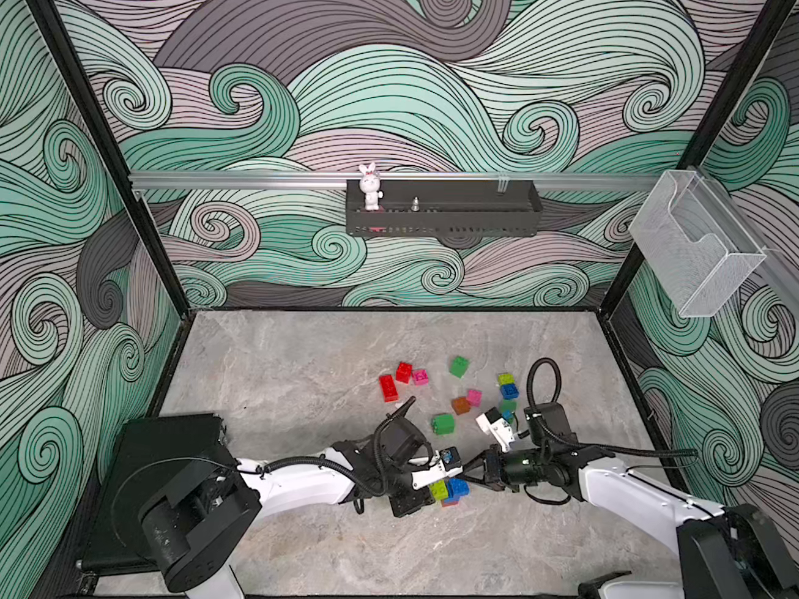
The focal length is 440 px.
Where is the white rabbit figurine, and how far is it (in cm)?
(369, 180), 90.6 cm
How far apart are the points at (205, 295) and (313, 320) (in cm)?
32.1
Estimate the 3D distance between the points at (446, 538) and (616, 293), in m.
0.818
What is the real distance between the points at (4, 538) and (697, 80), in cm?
141.3
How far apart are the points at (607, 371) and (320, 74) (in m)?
0.926
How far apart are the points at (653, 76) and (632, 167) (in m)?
0.189
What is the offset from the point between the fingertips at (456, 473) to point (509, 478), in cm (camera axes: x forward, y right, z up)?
-7.2, 7.8, 1.1
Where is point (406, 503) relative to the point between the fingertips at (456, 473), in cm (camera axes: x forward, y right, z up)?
-7.5, -9.9, -3.0
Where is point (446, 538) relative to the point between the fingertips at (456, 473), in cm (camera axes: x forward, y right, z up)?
0.9, -1.7, -12.7
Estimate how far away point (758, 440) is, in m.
0.795
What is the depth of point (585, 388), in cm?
107.0
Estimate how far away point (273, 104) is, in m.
0.867
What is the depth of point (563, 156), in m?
0.950
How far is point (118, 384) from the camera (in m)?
0.981
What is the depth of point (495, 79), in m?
0.832
